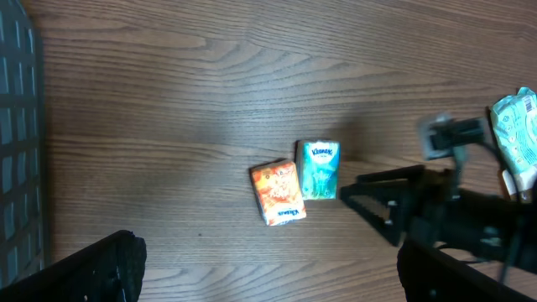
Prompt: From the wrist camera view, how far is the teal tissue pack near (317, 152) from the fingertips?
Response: 24.9 centimeters

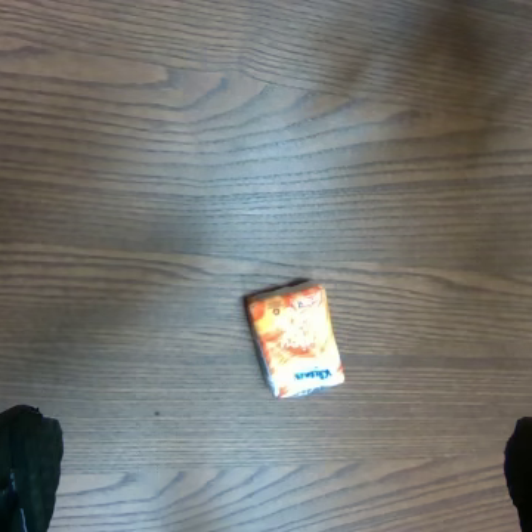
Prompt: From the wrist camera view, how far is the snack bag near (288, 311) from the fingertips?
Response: 23.0 centimeters

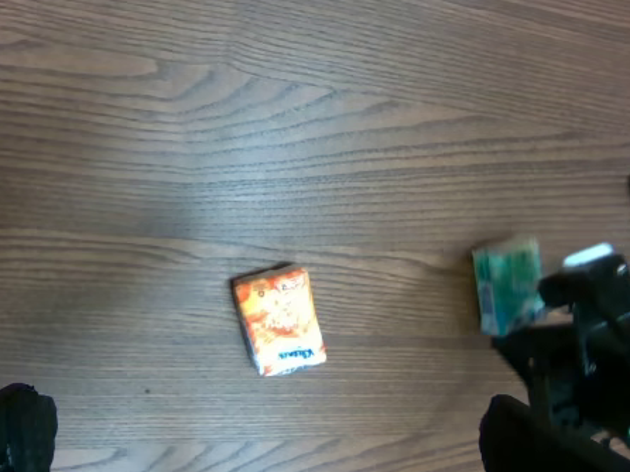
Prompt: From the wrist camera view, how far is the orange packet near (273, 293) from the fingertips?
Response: 23.0 centimeters

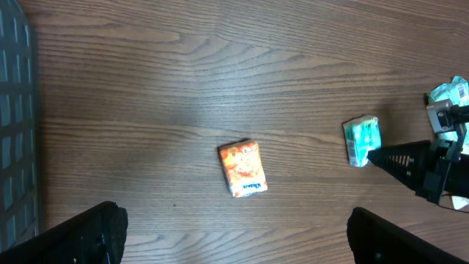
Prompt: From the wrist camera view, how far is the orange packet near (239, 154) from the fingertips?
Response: 23.0 centimeters

